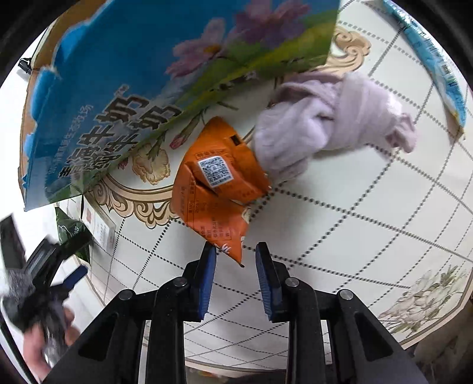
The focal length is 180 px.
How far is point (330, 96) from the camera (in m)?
0.07
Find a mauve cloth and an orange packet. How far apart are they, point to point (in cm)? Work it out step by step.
Mauve cloth: pixel (319, 111), depth ≈ 7.7 cm
Orange packet: pixel (219, 172), depth ≈ 9.3 cm
Difference in the image plane ≈ 5.9 cm
Depth difference = 9.3 - 7.7 = 1.6 cm
Distance = √(difference in the image plane² + depth difference²) = √(5.9² + 1.6²) = 6.1 cm
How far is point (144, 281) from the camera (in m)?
0.21
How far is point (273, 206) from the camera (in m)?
0.14
